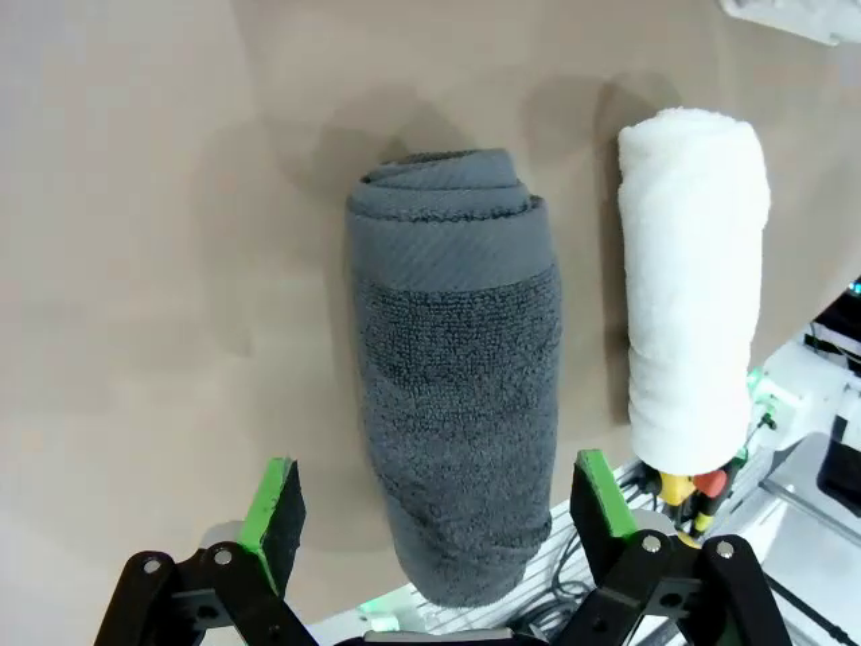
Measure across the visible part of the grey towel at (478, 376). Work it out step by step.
True size ≈ 7.5 cm
Edges: (360, 387), (558, 370)
Size in pixels = √((558 - 360)² + (387 - 370)²) = 199 px
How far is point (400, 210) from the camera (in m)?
0.144
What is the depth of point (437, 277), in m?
0.145
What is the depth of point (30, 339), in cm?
15.2
